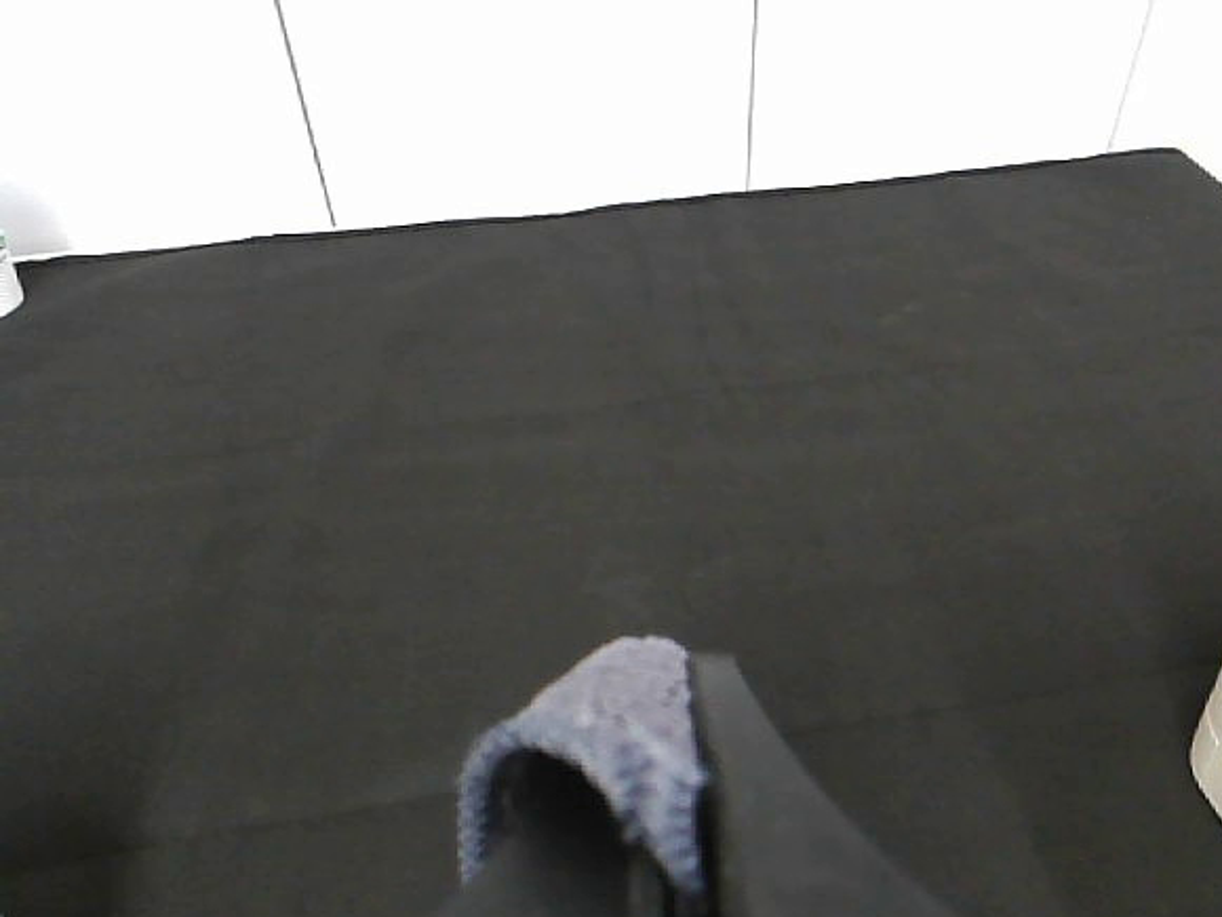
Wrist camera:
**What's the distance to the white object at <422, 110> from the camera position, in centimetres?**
roughly 94.0 cm

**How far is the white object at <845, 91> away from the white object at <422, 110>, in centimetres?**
roughly 40.1 cm

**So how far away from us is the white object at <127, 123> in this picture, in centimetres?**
roughly 90.1 cm

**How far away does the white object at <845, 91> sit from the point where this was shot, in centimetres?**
roughly 100.9 cm

